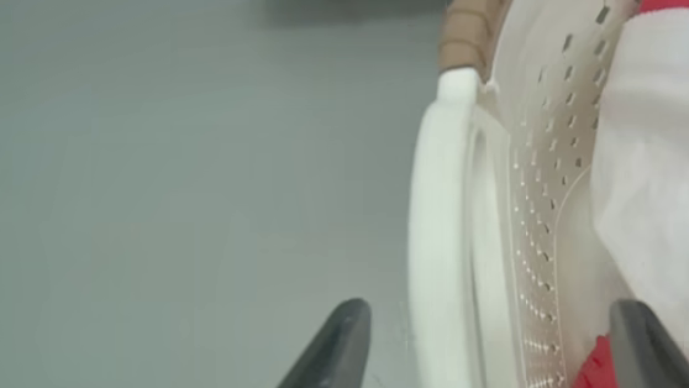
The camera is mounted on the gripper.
Checking: how far is pixel [309, 185] from my camera right now (centimeters)? Answer in JSON. Answer: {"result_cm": 33.2}
Does pixel [110, 299] lie beyond 64 centimeters of the camera? Answer in JSON. Answer: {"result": false}
How far from the camera would you say pixel [114, 25] is (centimeters)? Answer in JSON. Answer: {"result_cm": 39.7}
